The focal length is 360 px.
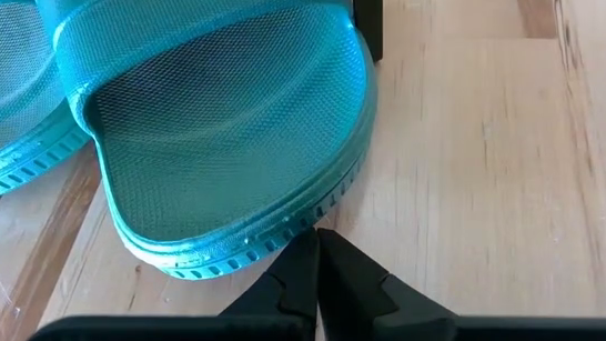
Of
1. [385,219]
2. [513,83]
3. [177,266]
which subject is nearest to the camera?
[177,266]

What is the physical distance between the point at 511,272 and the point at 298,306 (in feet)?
0.29

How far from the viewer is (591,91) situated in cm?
14.4

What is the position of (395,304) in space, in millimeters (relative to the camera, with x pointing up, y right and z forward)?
(-23, 16, 61)

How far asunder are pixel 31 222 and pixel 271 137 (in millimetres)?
110

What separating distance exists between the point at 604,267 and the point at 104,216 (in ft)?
0.58

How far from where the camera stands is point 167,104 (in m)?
0.13

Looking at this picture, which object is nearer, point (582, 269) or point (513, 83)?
point (582, 269)

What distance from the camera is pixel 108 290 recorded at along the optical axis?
127 mm

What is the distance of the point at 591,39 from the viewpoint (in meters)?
0.16

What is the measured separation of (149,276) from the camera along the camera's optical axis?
12.8cm

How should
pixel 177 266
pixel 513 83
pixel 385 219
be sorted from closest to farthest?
1. pixel 177 266
2. pixel 385 219
3. pixel 513 83

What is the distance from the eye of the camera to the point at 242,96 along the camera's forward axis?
0.13 metres

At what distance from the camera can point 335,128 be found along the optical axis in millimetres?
118

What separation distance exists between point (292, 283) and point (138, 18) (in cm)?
9.0

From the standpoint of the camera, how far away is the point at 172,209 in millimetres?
110

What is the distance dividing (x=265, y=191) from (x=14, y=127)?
0.12m

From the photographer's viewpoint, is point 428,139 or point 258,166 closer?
point 258,166

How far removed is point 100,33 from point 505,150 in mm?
143

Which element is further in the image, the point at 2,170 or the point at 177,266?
the point at 2,170

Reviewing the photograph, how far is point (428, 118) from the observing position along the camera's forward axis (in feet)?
0.48

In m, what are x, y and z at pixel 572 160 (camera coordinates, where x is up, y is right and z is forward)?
(0.004, 0.097, 0.132)

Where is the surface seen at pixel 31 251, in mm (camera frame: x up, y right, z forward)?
(-32, -109, 138)
